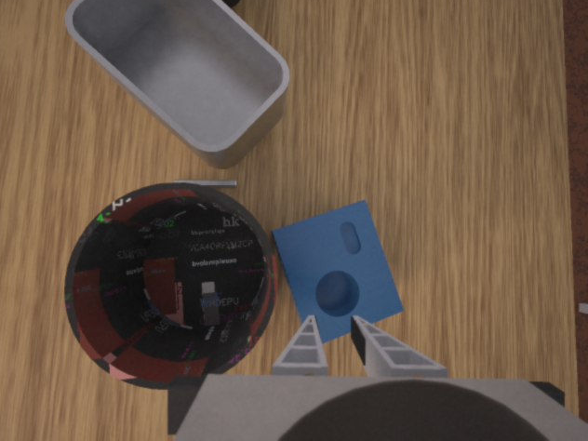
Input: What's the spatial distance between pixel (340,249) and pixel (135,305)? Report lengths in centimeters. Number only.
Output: 15
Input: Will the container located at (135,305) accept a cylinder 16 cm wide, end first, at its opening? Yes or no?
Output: No.
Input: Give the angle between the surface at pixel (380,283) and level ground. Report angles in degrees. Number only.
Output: 0
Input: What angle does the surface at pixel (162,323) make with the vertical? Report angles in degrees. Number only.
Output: 3
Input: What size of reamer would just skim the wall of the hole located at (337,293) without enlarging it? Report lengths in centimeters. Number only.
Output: 3
